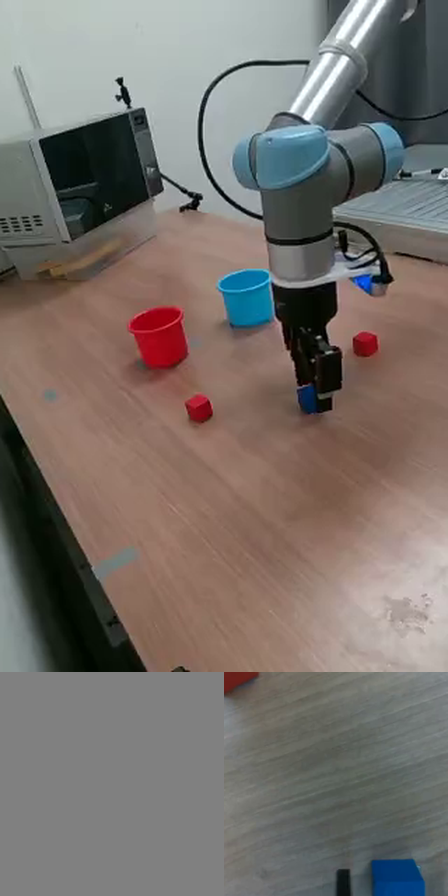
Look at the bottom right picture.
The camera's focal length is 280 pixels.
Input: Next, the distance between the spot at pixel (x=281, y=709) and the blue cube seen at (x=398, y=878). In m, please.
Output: 0.110 m.
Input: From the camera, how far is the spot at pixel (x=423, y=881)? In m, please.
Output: 0.145 m.
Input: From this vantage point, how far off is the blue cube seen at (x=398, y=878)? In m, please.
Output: 0.149 m.
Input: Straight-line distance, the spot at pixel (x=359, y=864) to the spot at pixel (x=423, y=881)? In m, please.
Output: 0.041 m.
